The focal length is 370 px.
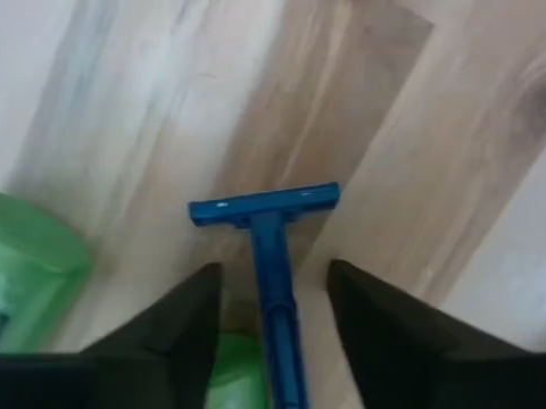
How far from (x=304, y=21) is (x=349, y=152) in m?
0.036

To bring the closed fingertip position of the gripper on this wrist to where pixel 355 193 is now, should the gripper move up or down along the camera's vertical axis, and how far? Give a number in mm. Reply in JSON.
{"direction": "up", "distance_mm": 23}

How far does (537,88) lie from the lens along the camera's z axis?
100 mm

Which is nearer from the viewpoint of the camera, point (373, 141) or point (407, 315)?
point (407, 315)

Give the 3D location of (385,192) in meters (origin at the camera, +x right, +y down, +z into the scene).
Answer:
(0.031, -0.003, 0.104)

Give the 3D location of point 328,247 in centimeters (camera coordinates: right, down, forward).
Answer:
(1.5, 1.2, 10.6)

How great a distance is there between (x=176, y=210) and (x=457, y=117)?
0.080 meters

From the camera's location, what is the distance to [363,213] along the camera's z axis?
4.12 inches

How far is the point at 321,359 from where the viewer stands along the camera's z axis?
4.45 inches

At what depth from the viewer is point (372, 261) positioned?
10.8cm

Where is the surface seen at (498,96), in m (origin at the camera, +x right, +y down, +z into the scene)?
(0.059, -0.028, 0.100)

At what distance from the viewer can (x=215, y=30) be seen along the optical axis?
0.094m

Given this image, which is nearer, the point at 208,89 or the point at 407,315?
the point at 407,315

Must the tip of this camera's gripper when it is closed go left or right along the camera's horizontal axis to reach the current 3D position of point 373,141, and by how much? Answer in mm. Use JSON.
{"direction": "right", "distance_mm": 25}

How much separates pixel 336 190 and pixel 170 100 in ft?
0.164

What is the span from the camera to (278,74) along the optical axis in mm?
97

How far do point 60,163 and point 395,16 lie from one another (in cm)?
9.7

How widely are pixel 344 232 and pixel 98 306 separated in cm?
7.6

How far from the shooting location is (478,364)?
5.2cm

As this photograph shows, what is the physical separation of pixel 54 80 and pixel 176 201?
0.152 ft

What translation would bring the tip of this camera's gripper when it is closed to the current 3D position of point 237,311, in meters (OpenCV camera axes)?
(-0.013, 0.012, -0.001)

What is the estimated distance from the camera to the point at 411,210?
0.345 feet

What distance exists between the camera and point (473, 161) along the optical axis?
0.103 meters

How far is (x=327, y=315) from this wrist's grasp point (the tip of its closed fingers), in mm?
19
